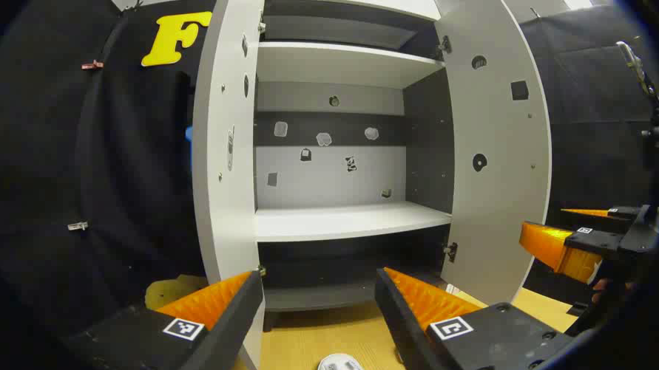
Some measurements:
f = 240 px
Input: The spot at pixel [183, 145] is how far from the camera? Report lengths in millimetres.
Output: 699 mm
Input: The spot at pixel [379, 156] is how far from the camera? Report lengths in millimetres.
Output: 745 mm
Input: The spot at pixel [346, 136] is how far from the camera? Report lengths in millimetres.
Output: 724 mm
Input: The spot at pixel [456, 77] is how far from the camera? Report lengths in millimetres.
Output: 449 mm
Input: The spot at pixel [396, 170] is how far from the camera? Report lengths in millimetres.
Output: 758 mm
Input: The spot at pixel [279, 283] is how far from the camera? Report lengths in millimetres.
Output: 553 mm
